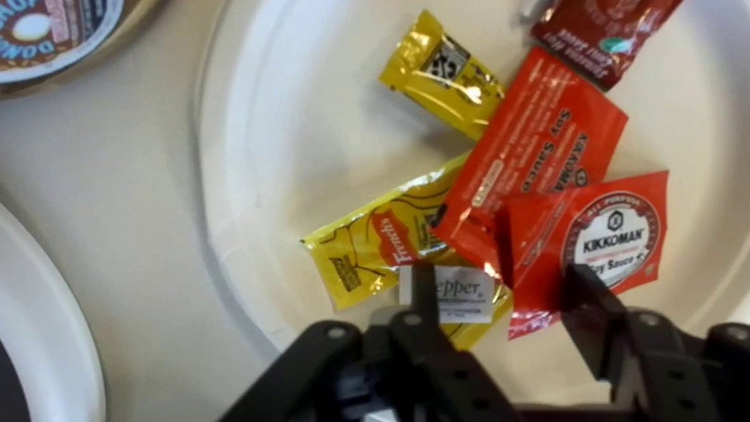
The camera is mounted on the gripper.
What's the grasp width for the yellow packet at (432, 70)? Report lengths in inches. 0.9
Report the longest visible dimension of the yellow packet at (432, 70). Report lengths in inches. 1.6
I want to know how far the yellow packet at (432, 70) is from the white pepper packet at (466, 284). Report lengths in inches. 3.1
